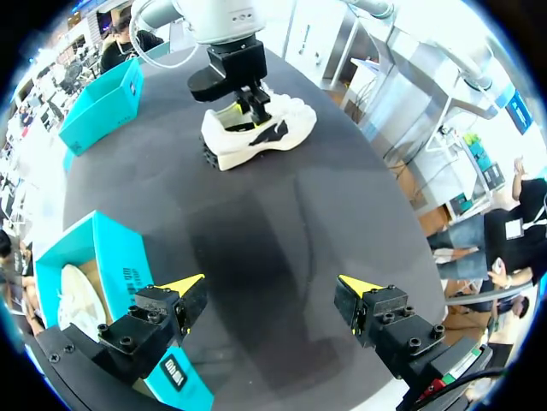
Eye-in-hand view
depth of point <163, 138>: 15 inches
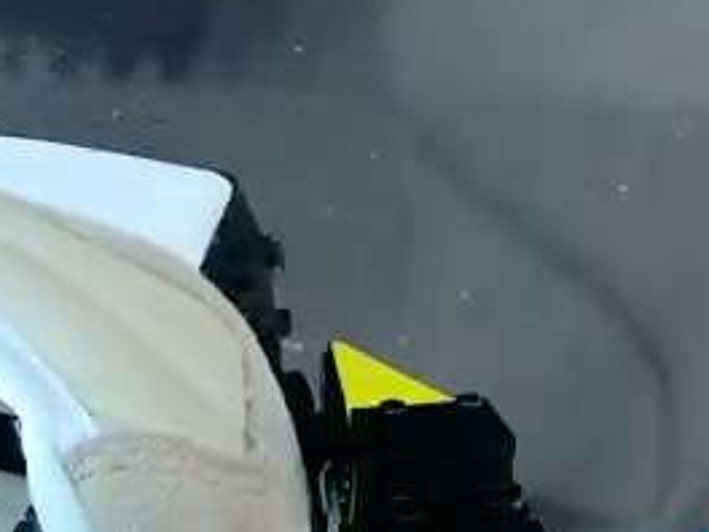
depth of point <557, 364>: 10 inches
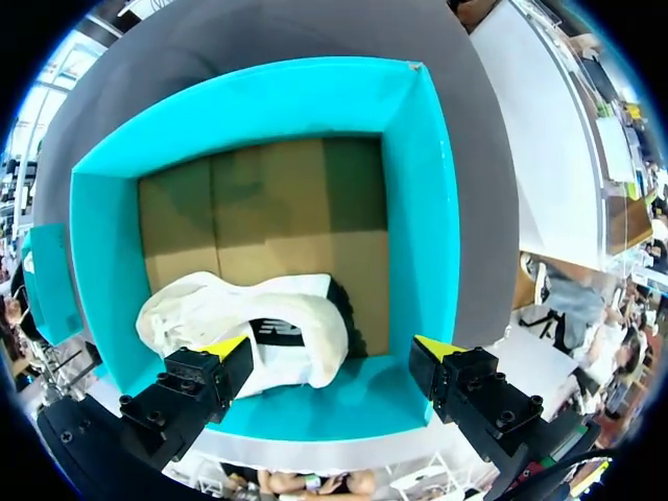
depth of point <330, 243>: 10 inches
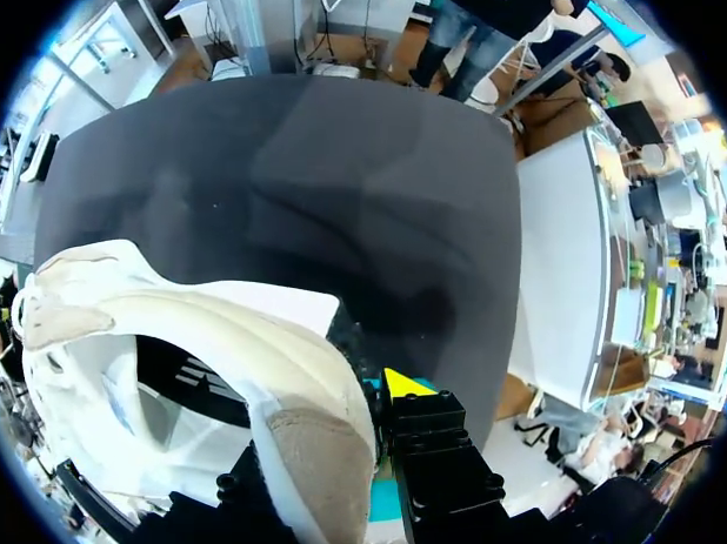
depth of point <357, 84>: 18 inches
